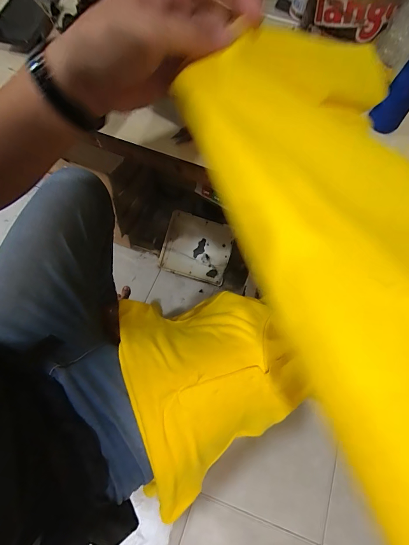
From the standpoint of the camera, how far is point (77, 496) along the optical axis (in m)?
0.370

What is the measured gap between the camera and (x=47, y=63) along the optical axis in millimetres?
222

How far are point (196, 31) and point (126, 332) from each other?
452mm

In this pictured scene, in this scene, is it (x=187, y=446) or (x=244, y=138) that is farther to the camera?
(x=187, y=446)

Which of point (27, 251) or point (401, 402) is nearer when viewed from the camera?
point (401, 402)

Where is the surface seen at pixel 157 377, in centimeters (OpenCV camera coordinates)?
(-7.3, 16.2, 45.0)

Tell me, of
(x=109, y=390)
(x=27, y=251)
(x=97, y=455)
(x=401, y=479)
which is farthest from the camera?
(x=27, y=251)

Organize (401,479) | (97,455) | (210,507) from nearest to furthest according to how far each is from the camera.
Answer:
1. (401,479)
2. (97,455)
3. (210,507)

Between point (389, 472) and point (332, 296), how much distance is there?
0.123 m

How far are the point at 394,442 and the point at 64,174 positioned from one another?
61.4cm

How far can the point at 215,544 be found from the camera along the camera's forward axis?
0.828m

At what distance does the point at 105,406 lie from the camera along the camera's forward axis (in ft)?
1.398

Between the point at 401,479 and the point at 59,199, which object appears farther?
the point at 59,199

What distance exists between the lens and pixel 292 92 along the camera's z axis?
9.42 inches

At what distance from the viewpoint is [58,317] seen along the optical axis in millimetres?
490

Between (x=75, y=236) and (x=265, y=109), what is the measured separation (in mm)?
436

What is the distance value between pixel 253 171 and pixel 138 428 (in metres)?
0.391

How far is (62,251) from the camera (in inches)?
20.92

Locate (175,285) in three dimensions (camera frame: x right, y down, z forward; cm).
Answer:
(-11.1, 5.0, 112.1)

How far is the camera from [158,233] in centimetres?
118.7

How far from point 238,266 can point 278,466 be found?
26.67 inches

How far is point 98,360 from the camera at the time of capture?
1.536 ft

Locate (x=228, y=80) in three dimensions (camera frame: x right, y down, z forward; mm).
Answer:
(18, -144, 219)
